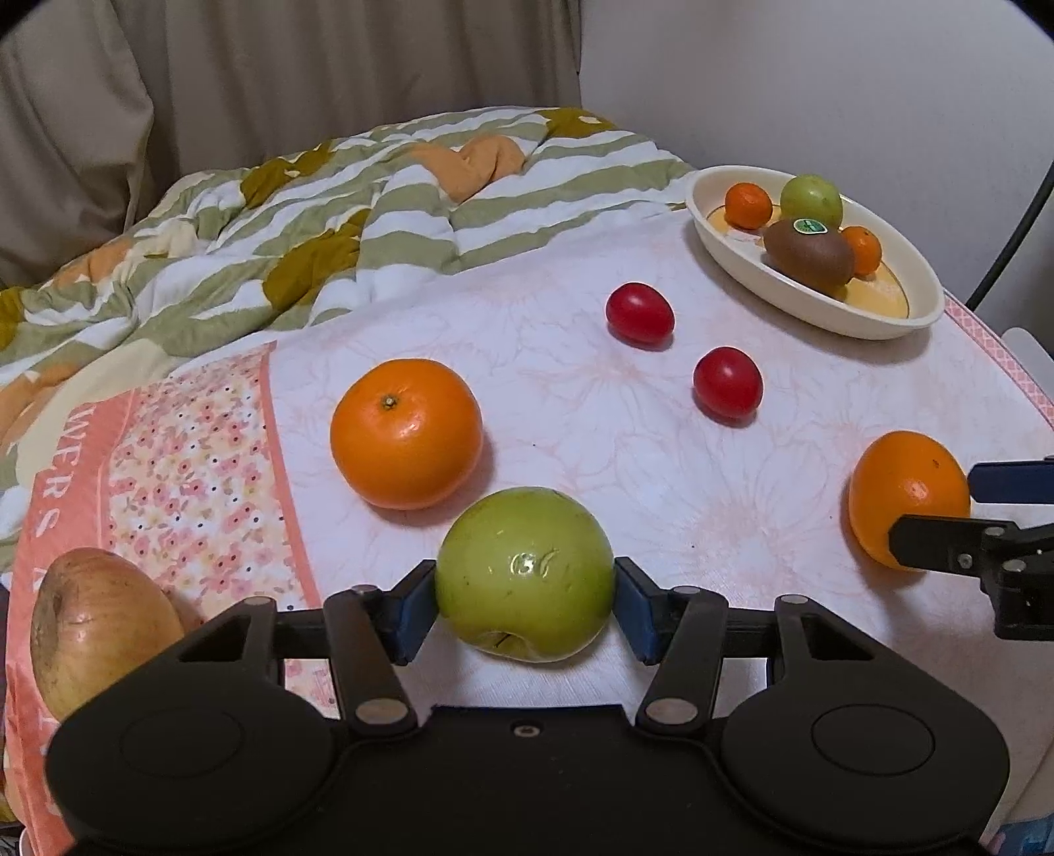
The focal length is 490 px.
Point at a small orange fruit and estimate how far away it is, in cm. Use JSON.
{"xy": [408, 423], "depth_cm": 16.5}
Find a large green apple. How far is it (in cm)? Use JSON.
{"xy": [525, 569], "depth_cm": 12.4}
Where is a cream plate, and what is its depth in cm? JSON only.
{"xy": [737, 251], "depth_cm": 23.9}
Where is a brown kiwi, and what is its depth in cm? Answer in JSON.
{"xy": [807, 251], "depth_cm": 24.2}
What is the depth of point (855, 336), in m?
0.235
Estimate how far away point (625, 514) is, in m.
0.189
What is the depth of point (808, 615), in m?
0.089
